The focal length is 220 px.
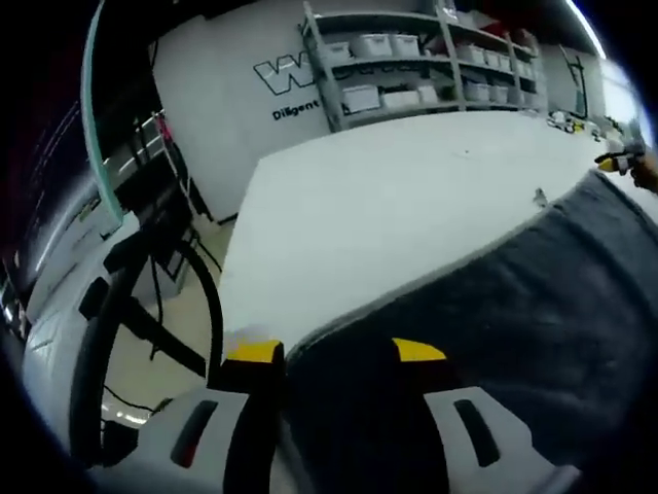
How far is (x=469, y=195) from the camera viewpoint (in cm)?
24.9

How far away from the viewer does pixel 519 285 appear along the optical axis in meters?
0.125

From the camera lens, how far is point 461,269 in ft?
0.521

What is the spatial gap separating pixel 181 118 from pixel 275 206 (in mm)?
2299

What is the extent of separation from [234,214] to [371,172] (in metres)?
2.381

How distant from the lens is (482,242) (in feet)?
0.594

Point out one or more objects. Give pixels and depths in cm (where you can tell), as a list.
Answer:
- floor [142,366]
- white table [391,206]: 27.2 cm
- dark grey towel [494,340]: 10.5 cm

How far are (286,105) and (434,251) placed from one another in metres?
2.511

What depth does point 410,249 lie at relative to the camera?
0.667 ft

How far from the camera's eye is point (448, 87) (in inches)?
83.45

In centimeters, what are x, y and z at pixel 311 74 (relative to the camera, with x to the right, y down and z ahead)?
(-25.0, -193.2, 188.9)

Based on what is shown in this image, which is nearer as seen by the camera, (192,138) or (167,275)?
(167,275)

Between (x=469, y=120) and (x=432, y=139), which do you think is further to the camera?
(x=469, y=120)

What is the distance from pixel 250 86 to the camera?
180.0 centimetres

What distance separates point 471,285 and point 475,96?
3.237 m

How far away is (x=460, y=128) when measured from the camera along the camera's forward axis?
0.547 m

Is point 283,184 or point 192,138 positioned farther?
point 192,138

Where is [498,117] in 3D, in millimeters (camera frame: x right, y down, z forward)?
(776, -606, 669)
